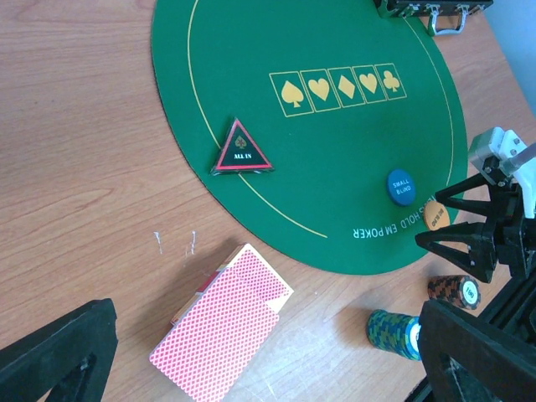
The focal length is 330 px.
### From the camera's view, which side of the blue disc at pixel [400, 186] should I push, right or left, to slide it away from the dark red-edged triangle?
left

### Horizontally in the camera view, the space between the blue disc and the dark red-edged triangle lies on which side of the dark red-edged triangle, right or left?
right

